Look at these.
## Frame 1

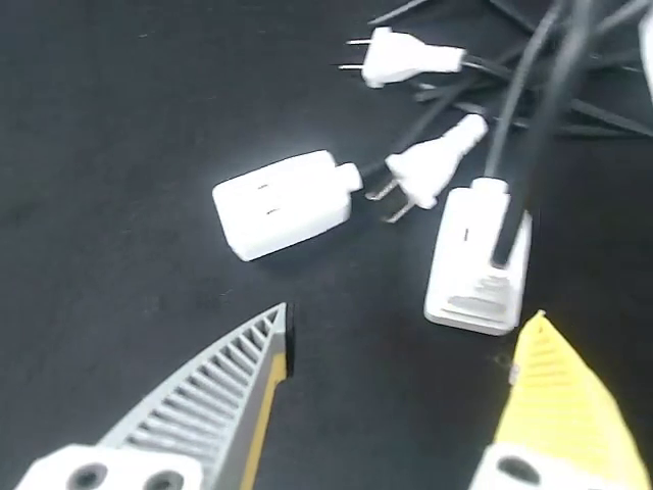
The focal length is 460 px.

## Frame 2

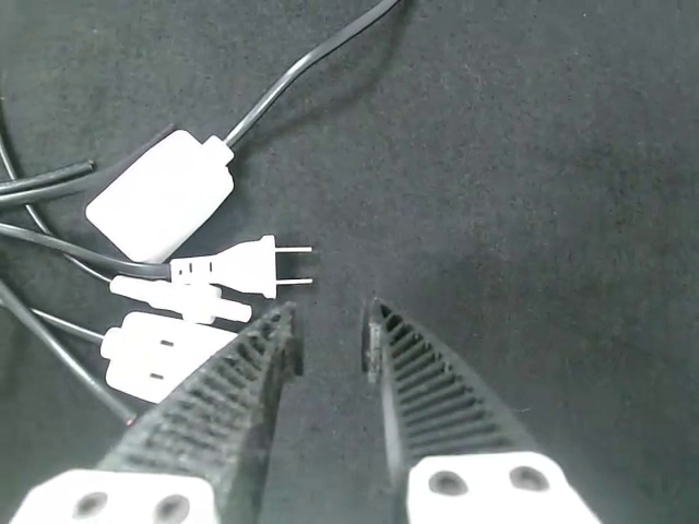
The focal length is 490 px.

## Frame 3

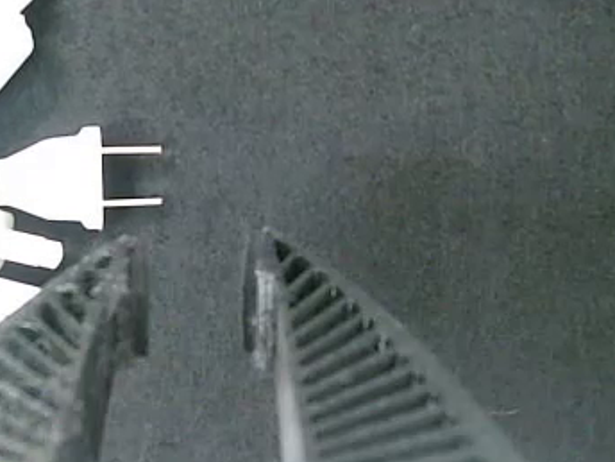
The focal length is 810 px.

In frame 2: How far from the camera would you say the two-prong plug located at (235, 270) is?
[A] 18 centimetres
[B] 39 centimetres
[A]
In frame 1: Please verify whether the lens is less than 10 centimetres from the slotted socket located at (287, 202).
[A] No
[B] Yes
[A]
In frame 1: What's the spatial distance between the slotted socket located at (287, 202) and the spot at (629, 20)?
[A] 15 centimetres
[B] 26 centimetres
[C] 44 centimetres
[A]
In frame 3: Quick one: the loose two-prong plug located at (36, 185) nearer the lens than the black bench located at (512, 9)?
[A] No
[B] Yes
[B]
